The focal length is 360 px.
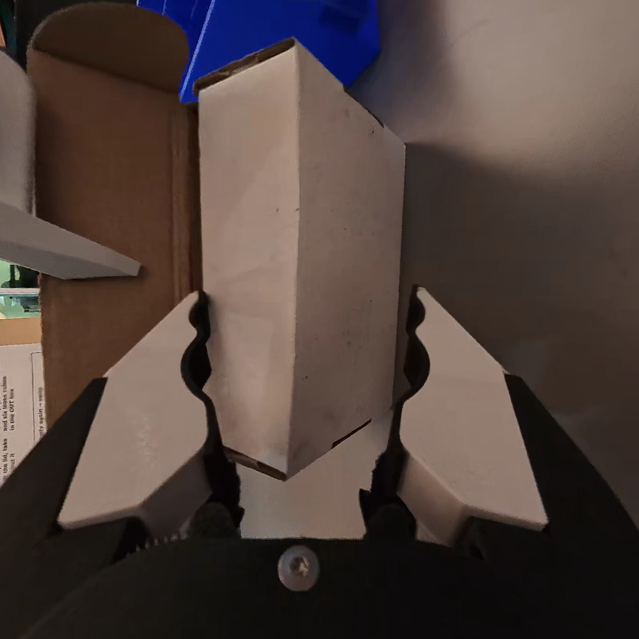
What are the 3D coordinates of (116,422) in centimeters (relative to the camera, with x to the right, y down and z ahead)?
(-4.4, 2.2, 7.6)

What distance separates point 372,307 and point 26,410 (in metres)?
0.41

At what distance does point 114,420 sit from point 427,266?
0.531 feet

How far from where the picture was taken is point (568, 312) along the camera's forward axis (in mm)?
137

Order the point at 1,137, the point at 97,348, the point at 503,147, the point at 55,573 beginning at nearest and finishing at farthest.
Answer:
the point at 55,573 < the point at 1,137 < the point at 97,348 < the point at 503,147

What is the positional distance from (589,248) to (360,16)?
0.16 m

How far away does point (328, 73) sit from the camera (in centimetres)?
13.0

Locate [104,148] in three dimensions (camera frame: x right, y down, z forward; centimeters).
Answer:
(-8.4, -6.7, 13.7)

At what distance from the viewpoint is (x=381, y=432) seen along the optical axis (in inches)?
8.79

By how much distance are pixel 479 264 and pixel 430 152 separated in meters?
0.07

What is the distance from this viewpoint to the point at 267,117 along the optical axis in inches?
4.81

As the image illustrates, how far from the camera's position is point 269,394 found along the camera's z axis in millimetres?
130

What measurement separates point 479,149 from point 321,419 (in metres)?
0.14

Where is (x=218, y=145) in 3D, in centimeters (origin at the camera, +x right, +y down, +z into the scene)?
(-3.9, -6.7, 13.6)

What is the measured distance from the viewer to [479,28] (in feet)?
0.54

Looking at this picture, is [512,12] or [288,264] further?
[512,12]

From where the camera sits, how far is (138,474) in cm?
6.6

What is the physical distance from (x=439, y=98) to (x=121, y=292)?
0.584 feet

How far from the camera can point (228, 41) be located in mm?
183

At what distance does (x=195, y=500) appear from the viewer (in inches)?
2.78

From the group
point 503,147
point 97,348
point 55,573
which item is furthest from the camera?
point 503,147

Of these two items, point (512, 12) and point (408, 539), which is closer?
point (408, 539)

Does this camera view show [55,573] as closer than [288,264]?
Yes
